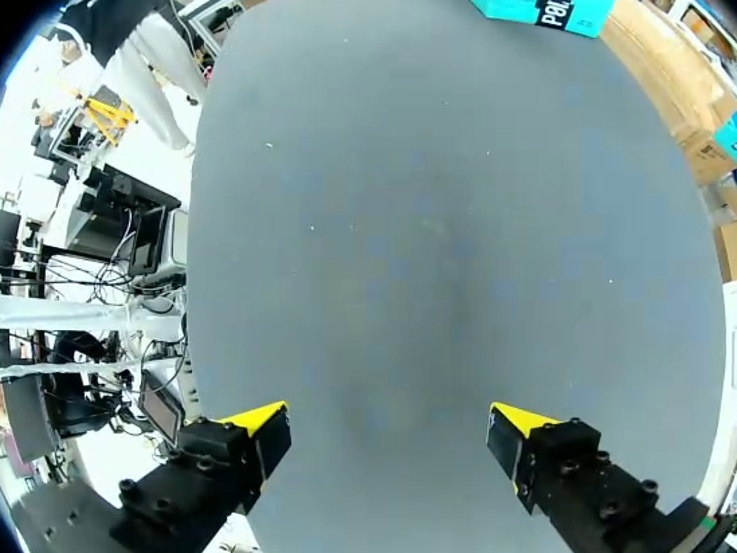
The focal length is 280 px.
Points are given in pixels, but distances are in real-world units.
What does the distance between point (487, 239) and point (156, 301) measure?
119.4 cm

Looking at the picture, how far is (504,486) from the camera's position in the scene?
185 millimetres

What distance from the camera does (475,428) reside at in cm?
20.0

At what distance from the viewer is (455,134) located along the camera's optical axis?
24.1 cm

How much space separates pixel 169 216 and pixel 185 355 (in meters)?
0.53

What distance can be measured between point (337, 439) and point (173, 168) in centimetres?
169.8

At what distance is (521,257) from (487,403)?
0.13 m

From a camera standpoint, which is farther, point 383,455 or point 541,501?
point 383,455

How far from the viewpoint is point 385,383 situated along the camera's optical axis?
21.9cm

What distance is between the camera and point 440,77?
0.839 feet

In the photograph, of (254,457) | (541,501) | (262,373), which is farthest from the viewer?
(262,373)

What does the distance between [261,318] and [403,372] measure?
13.7cm

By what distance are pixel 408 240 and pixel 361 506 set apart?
25.4 cm

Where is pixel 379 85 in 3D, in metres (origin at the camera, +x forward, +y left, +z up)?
(0.266, -0.009, 0.217)

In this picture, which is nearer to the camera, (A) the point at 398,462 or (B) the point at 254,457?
(B) the point at 254,457

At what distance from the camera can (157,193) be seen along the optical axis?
110.9 centimetres

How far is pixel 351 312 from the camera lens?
0.23 meters

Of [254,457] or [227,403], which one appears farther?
[227,403]

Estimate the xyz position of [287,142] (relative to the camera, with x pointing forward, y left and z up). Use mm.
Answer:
(272, 88, 145)

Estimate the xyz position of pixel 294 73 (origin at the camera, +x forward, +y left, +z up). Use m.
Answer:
(0.293, 0.101, 0.270)

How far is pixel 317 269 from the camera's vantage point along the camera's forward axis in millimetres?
244

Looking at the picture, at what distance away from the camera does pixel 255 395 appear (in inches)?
9.36

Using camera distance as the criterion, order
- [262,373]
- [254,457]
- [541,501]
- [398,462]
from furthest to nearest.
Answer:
[262,373], [398,462], [254,457], [541,501]
